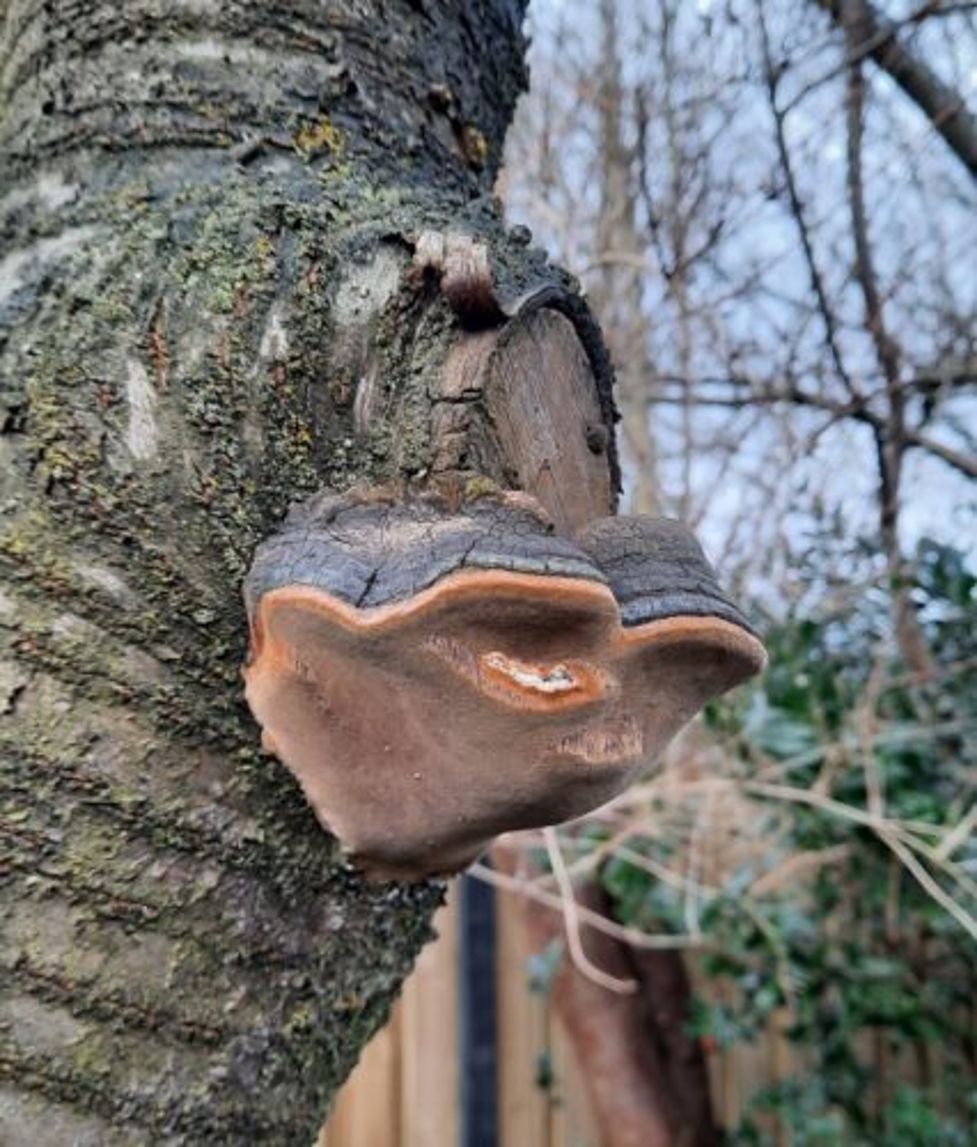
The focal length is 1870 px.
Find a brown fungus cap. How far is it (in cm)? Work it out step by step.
Pixel: (475, 668)
Opposite edges: (251, 691), (755, 641)
Size in pixels = sqrt((755 - 251)^2 + (691 - 641)^2) = 506 px
True size ≈ 12.0 cm
Depth = focal length * true size / size in pixels = 1870 * 12.0 / 506 = 44.3 cm
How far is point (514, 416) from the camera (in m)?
0.475
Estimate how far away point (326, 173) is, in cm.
52.3
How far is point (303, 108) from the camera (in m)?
0.530
